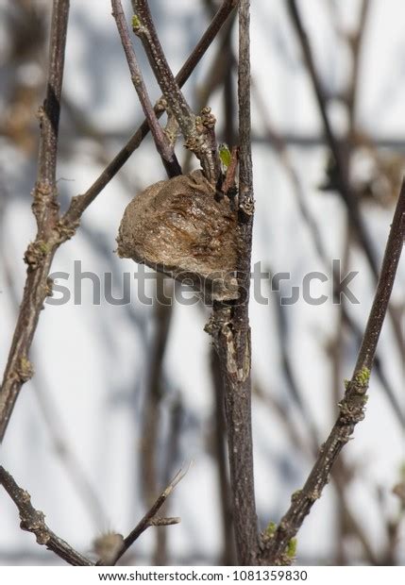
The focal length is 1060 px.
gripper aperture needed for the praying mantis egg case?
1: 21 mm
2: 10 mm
1
